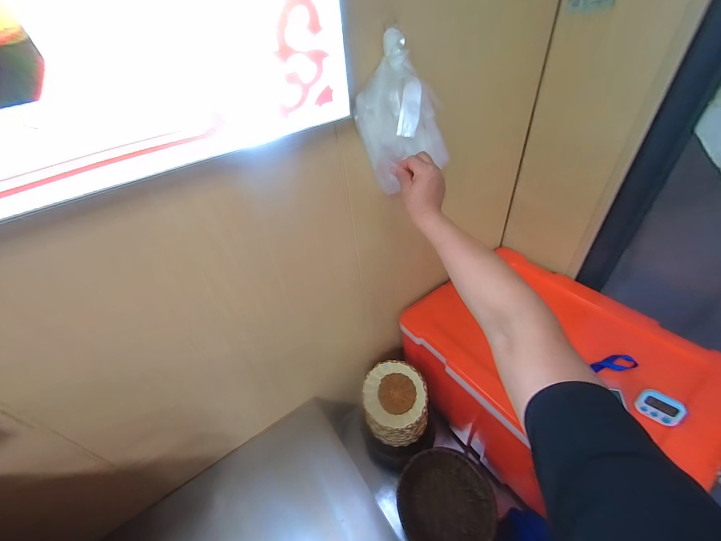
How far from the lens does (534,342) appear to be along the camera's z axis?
1.038 ft

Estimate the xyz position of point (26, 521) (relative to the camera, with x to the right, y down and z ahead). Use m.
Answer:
(-0.543, 0.408, 0.494)

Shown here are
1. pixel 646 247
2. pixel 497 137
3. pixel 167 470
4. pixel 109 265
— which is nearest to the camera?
pixel 109 265

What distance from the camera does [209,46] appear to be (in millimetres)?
340

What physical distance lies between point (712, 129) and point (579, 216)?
27.7cm

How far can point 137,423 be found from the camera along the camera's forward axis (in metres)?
0.579

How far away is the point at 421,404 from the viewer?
2.624 ft

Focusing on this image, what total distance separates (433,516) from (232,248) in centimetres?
76.2

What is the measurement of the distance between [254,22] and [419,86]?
0.236m

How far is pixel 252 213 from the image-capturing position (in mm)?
522

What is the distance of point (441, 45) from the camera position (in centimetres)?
65.3

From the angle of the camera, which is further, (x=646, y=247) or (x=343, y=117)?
(x=646, y=247)

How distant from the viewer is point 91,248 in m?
0.411

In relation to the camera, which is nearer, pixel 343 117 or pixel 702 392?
pixel 343 117

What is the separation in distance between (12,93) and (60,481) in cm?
62.7

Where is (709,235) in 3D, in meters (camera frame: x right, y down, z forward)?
(0.955, -0.096, 0.831)

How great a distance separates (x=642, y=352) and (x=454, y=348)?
49.2 cm

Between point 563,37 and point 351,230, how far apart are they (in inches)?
24.89

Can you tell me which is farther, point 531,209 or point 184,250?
point 531,209

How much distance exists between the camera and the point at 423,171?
0.475 m

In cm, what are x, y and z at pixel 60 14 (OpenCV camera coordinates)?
(-25.0, -21.3, 25.4)

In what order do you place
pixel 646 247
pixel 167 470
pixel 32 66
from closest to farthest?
pixel 32 66 → pixel 167 470 → pixel 646 247

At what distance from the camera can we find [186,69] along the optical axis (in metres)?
0.340
